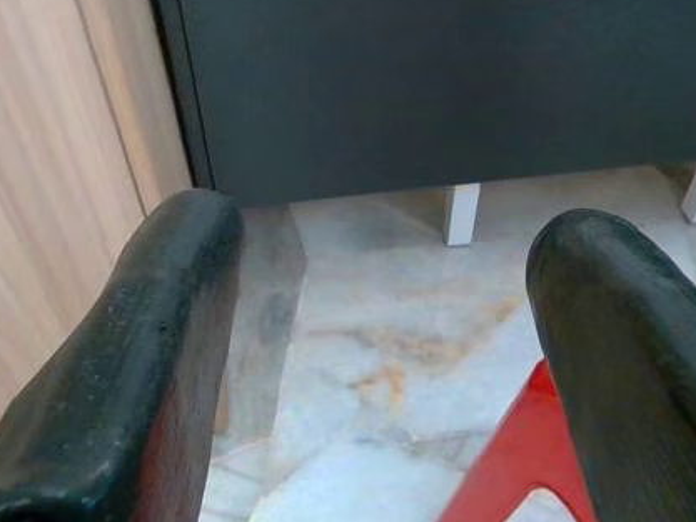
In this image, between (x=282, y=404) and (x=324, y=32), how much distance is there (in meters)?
0.48

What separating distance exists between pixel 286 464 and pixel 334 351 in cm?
17.2

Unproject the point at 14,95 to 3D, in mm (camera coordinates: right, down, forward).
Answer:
(-235, -116, 468)

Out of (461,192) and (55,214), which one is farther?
(461,192)

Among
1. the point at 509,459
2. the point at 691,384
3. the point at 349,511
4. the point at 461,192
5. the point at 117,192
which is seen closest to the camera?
the point at 691,384

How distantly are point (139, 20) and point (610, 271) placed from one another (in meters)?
0.55

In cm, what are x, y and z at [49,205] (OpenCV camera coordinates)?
(-24.3, -4.5, 55.0)

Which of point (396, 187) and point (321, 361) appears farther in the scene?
point (321, 361)

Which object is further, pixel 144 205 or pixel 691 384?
pixel 144 205

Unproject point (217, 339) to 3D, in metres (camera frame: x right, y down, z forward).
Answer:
(-0.017, 0.010, 0.092)

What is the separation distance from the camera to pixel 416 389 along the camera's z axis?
91.0cm

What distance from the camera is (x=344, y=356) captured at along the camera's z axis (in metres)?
0.94

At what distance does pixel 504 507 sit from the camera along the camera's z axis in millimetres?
508

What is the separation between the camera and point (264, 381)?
3.014 ft

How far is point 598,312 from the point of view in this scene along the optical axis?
0.278 ft

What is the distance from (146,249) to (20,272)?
58.7cm

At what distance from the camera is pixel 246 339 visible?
963 mm

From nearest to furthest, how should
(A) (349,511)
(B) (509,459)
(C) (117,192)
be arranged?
1. (B) (509,459)
2. (C) (117,192)
3. (A) (349,511)

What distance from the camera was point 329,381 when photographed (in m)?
0.92

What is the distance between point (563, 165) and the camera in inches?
33.29

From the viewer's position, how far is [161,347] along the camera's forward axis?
66mm

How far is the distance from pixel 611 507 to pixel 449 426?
81.7cm

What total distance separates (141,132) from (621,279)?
19.07 inches
